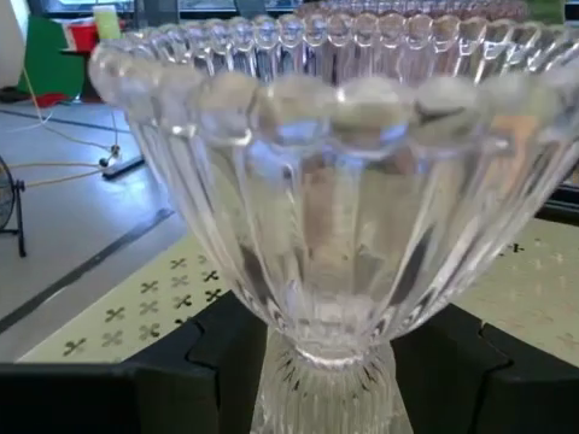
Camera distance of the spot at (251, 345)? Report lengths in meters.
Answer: ~0.080 m
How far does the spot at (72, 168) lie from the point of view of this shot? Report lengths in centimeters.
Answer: ~254.6 cm
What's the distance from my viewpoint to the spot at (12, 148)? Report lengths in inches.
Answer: ~112.0 in
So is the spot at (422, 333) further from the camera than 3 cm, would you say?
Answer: yes
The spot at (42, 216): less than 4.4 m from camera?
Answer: yes
